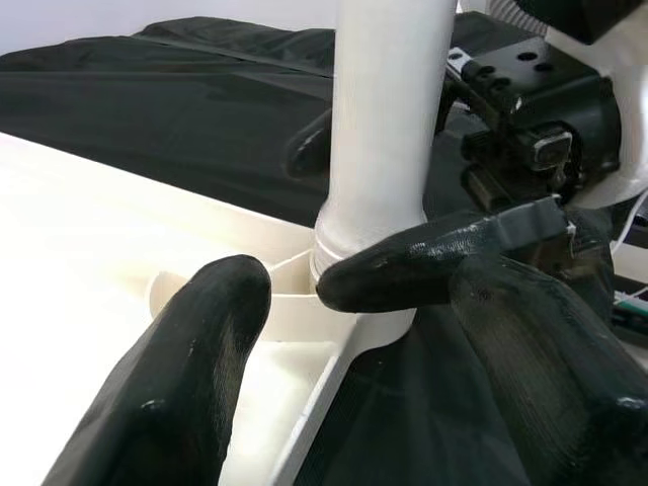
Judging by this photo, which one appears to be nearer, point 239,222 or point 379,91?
point 379,91

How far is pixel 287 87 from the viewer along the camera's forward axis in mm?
389

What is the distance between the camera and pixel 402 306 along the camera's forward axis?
11.9 cm

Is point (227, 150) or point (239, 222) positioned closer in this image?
point (239, 222)

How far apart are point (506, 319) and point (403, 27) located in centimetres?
9.1

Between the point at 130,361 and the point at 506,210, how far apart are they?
0.329 ft

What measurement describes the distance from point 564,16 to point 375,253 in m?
0.08

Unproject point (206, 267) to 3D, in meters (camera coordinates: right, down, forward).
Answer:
(-0.026, 0.006, 0.091)

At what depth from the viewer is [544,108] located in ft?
0.41

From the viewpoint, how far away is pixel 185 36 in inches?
19.33

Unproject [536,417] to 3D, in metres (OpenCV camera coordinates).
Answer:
(0.033, 0.028, 0.064)

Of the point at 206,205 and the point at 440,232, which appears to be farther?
the point at 206,205

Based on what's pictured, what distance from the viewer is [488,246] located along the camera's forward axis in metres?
0.11

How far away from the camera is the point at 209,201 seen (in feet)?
0.67

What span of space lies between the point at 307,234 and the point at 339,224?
2.8cm

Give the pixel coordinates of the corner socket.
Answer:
[381,329]

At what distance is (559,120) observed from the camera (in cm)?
12.3

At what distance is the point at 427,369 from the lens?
18.1 centimetres
